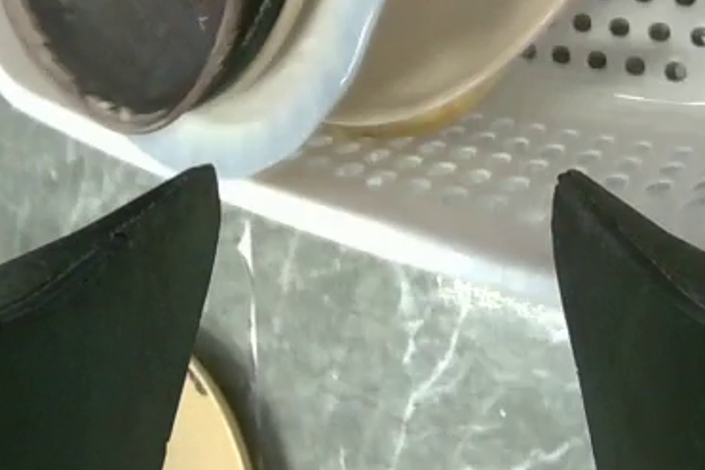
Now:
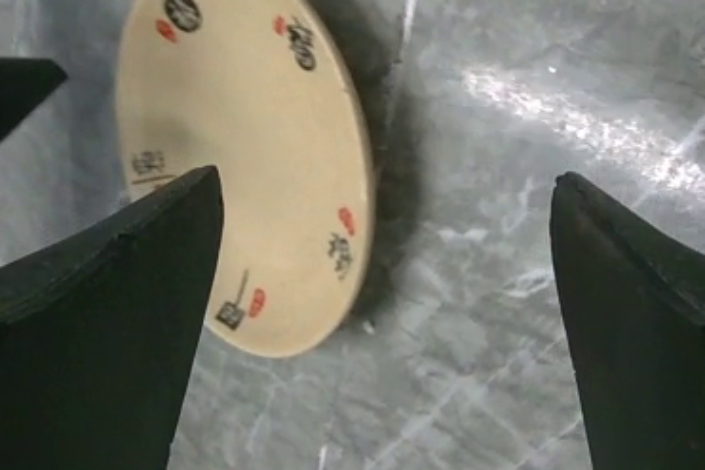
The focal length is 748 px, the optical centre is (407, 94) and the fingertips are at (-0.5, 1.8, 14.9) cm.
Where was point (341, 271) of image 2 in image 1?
out of view
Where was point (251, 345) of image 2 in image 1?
out of view
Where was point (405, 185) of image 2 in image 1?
[277, 464]
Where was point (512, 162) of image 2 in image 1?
[330, 439]
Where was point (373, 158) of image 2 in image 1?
[250, 453]
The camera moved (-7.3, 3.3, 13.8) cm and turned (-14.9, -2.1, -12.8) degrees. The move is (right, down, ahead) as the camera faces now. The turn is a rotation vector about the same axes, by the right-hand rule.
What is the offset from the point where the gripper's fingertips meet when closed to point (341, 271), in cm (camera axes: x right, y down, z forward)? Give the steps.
In image 1: out of view, so can't triangulate
Depth by eye ~ 25.0 cm
Right of the camera = (x - centre x) * depth / focal length = (341 - 407) * 25.0 / 748 = -2.2 cm
Down from the camera = (y - centre y) * depth / focal length = (271 - 94) * 25.0 / 748 = 5.9 cm
From the fingertips = (right, down, depth) - fingertips = (-2.2, 5.9, 25.0) - (-0.5, 1.8, 14.9) = (-1.7, 4.1, 10.1) cm
Between the fingers? no
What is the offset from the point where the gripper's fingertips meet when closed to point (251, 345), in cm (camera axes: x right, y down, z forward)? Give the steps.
In image 1: out of view, so can't triangulate
Depth by eye ~ 28.1 cm
Right of the camera = (x - centre x) * depth / focal length = (251 - 407) * 28.1 / 748 = -5.9 cm
Down from the camera = (y - centre y) * depth / focal length = (345 - 94) * 28.1 / 748 = 9.4 cm
From the fingertips = (right, down, depth) - fingertips = (-5.9, 9.4, 28.1) - (-0.5, 1.8, 14.9) = (-5.4, 7.6, 13.2) cm
Between the fingers? no
